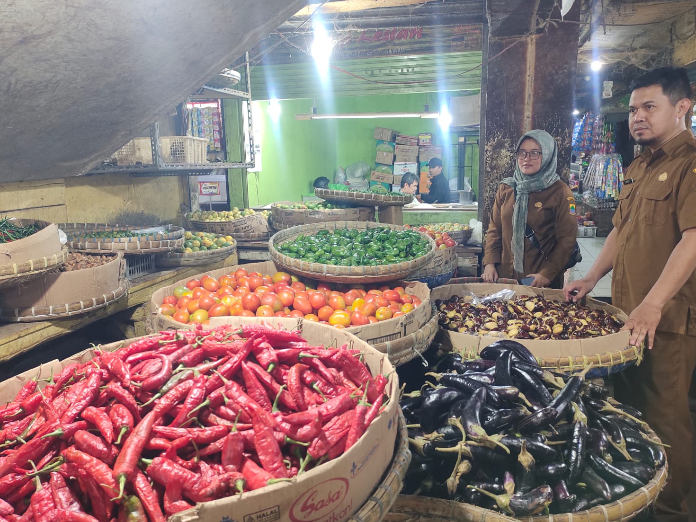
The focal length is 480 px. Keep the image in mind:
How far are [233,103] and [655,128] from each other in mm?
7966

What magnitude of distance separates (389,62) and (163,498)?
28.7ft

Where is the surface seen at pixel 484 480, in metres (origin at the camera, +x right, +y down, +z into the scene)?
(0.54, 0.87, 1.92)

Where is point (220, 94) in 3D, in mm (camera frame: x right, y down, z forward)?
(-1602, -2091, 6006)

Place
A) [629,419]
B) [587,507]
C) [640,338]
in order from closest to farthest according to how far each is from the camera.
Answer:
[587,507] → [629,419] → [640,338]

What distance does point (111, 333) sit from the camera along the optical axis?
14.2 feet

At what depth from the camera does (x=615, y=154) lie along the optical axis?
35.4 ft

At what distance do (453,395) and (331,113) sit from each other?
1315cm

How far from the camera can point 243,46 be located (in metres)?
3.97

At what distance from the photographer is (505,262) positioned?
14.9ft

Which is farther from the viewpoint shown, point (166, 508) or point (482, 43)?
point (482, 43)

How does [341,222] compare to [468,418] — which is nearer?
[468,418]

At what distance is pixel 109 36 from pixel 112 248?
72.1 inches

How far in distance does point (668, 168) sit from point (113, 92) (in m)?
3.70

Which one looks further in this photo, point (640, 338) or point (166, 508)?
point (640, 338)

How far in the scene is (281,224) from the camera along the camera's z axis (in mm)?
6269

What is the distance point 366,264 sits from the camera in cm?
340

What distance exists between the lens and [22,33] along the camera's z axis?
2.48 meters

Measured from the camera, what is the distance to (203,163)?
5659 mm

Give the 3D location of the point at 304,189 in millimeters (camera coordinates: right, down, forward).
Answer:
(-1314, -2160, 14500)

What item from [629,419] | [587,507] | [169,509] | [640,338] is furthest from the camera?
[640,338]

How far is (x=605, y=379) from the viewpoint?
440cm

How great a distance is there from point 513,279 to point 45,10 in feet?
12.2
